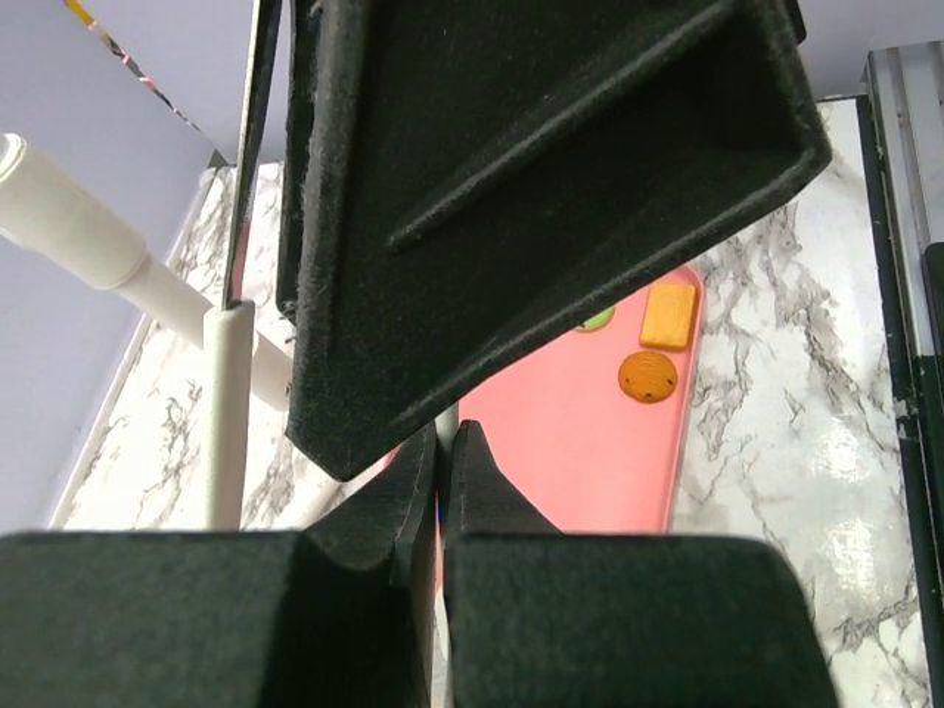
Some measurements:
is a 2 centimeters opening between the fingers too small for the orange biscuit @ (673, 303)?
Yes
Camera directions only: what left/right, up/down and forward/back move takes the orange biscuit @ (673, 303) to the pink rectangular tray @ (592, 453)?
Left: 6.9 centimeters, down: 11.5 centimeters and back: 2.2 centimeters
